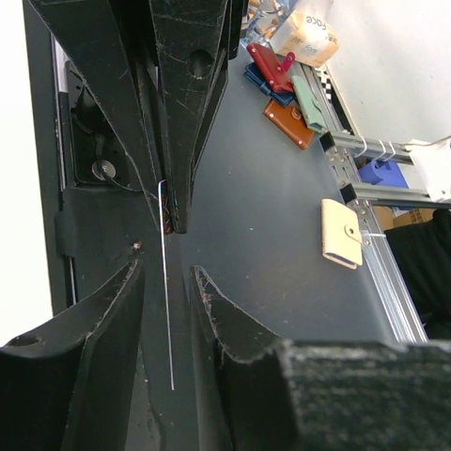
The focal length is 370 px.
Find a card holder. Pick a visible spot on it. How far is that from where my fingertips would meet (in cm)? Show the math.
Where the fingertips would meet: pixel (165, 272), depth ≈ 14.9 cm
Card holder: pixel (288, 119), depth ≈ 69.2 cm
Ahead = object depth − fingertip depth = 69.2 − 14.9 = 54.3 cm
Right of the fingertips ≈ 21.4 cm
Down from the fingertips ≈ -22.4 cm
Distance = √(ahead² + right² + down²) = √(54.3² + 21.4² + (-22.4)²) = 62.5 cm
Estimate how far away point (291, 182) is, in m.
0.639
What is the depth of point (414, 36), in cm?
203.6
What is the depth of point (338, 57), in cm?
244.0
